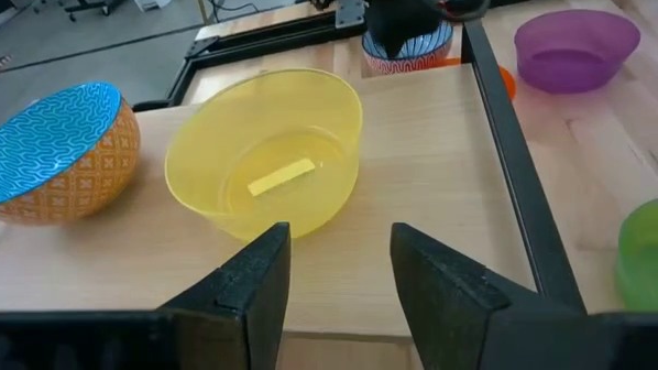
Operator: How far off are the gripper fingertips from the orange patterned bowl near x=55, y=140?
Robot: Estimated at 10.8 in.
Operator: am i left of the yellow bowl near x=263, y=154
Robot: No
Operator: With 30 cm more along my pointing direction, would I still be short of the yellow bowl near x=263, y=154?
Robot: No
